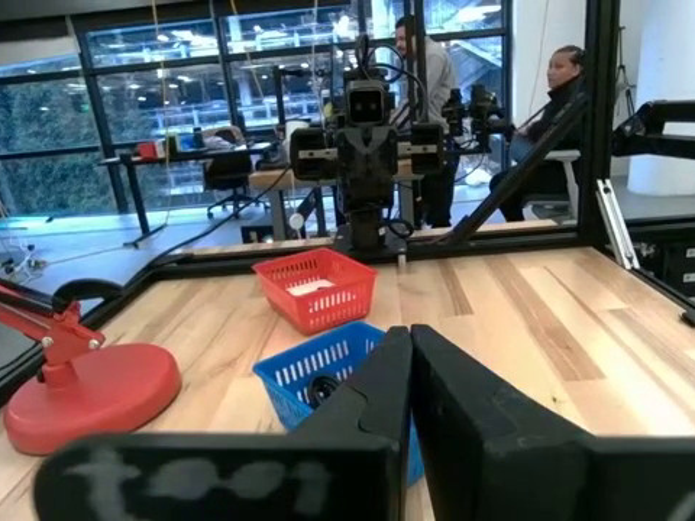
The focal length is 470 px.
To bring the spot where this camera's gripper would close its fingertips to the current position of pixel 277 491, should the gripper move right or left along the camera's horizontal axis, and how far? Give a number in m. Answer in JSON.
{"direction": "left", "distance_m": 0.021}

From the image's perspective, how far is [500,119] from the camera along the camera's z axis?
6.959ft

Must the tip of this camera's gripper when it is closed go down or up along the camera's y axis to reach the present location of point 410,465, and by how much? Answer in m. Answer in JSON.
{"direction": "down", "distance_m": 0.111}

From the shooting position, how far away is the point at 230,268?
79.2cm

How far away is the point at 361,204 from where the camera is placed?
742 millimetres

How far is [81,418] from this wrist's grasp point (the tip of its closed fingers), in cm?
38.3

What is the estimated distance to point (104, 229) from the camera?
403.2cm

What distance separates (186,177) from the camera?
3.951m

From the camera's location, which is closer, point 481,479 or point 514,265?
point 481,479

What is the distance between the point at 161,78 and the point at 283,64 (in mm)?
991

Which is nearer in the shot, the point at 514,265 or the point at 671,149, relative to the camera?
the point at 514,265

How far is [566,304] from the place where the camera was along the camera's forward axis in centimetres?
55.9

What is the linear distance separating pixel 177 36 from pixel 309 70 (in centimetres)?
107.9

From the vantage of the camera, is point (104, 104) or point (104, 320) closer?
point (104, 320)

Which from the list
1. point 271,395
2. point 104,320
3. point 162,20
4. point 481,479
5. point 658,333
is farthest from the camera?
point 162,20

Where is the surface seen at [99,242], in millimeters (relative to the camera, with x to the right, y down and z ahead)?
(-1919, -140, 3710)

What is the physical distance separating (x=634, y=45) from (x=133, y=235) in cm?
408.4

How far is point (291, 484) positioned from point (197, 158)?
372.8 centimetres

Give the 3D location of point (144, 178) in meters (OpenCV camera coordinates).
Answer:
(-1.676, -0.676, 3.950)

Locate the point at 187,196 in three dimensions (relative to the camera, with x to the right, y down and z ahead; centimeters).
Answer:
(-133.5, -53.9, 399.4)

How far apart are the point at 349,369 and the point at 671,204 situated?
12.802 feet

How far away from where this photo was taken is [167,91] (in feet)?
12.758

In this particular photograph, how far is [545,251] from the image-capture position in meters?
0.754

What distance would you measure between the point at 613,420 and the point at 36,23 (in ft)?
15.531

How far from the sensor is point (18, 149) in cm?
399.2

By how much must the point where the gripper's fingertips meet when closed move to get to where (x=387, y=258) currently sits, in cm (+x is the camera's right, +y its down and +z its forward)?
(5.1, -2.4, 65.8)

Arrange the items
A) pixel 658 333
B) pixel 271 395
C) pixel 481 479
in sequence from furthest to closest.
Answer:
pixel 658 333
pixel 271 395
pixel 481 479
